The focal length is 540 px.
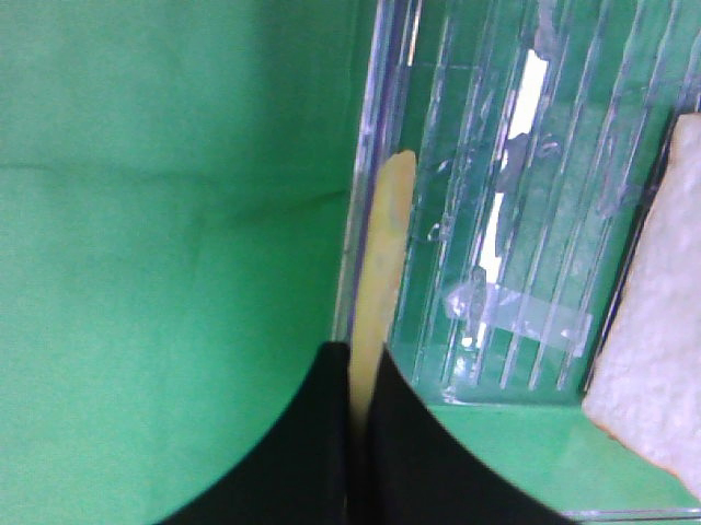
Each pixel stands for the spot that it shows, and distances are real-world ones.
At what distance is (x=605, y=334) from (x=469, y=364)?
4.9 centimetres

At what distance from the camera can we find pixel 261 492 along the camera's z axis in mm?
65

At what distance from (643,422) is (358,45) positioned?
14.3cm

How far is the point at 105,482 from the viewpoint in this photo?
7.27 inches

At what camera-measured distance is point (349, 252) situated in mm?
170

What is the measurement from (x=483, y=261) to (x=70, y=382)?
0.136 m

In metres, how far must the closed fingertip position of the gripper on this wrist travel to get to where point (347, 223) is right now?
0.058

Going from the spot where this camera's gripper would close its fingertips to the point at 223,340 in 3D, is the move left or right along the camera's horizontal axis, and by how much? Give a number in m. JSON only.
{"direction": "left", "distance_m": 0.040}

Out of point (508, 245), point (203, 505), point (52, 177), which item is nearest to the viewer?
point (203, 505)

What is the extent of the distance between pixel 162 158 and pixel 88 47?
1.28 inches

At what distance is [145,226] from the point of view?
158 millimetres

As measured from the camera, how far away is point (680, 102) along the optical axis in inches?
6.62

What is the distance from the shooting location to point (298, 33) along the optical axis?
14.6 cm

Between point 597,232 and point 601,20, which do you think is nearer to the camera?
point 601,20

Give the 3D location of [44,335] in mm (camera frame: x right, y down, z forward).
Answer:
(-91, 29, 164)

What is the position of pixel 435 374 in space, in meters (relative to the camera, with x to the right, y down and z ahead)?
(0.030, 0.048, 0.189)

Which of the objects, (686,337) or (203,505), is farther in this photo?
(686,337)

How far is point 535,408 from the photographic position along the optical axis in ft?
0.654

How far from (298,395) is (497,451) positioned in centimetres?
13.9

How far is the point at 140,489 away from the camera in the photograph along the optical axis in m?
0.188

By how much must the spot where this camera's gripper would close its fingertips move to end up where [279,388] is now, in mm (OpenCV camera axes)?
(-23, 19, 62)

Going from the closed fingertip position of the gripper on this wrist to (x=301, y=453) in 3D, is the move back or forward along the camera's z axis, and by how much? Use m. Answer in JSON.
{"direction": "back", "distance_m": 0.046}

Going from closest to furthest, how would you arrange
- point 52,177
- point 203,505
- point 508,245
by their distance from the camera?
point 203,505
point 52,177
point 508,245

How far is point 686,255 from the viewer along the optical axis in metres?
0.159

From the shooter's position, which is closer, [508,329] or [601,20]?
[601,20]

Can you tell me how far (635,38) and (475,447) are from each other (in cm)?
14.7

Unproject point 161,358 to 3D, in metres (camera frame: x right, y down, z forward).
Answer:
(-0.059, 0.038, 0.172)
